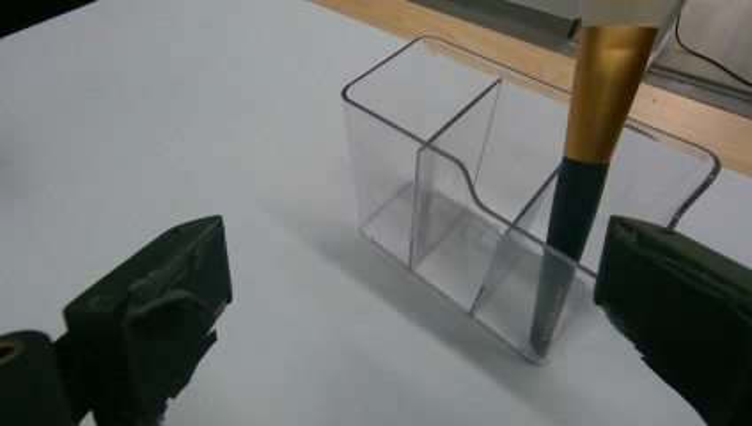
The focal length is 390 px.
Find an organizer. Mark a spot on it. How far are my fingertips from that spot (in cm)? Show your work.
Where the fingertips would meet: at (405, 242), depth ≈ 11.2 cm
Organizer: at (458, 121), depth ≈ 15.7 cm
Forward = object depth - fingertip depth = 15.7 - 11.2 = 4.5 cm
Right of the fingertips ≈ 2.5 cm
Down from the fingertips ≈ -4.6 cm
Total distance = √(forward² + right² + down²) = √(4.5² + 2.5² + (-4.6)²) = 6.9 cm
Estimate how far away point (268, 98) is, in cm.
32.1
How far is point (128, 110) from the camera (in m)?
0.316
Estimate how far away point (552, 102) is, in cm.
16.1
